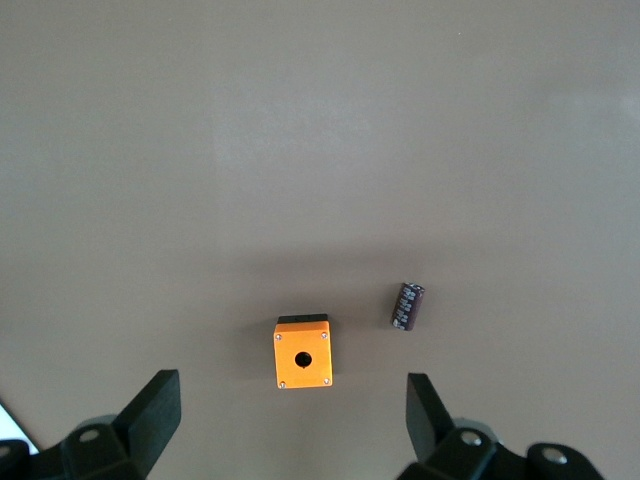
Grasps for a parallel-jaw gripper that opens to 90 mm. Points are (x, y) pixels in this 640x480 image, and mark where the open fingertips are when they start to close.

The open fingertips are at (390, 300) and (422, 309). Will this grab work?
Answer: Yes

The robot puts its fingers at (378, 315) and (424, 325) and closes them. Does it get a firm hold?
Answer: Yes

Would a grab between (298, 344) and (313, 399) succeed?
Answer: No

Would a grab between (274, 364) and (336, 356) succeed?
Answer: Yes

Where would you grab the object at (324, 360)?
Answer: [[271, 350], [336, 346]]

